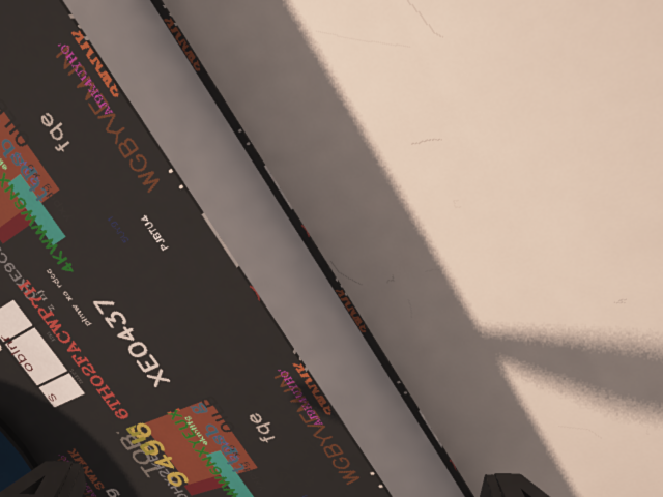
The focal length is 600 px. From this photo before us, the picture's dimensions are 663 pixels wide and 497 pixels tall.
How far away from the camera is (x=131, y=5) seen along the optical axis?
12.5 centimetres

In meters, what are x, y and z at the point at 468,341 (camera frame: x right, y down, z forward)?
(0.033, 0.022, 0.147)

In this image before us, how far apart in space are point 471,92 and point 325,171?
3.6 cm

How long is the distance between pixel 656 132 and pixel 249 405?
9.8 cm

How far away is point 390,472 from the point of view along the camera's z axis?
0.137 meters

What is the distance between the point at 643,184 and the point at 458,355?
56mm

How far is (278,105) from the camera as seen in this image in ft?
0.445

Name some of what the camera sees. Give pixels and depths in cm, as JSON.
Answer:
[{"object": "book", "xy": [116, 263], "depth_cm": 12.3}]

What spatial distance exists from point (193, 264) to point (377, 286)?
0.049m

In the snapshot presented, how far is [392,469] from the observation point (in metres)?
0.138

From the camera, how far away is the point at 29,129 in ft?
0.380

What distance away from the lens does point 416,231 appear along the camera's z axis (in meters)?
0.139

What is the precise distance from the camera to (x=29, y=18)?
0.106m

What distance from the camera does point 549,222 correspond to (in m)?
0.130

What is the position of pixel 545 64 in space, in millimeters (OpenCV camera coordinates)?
(41, -35, 118)
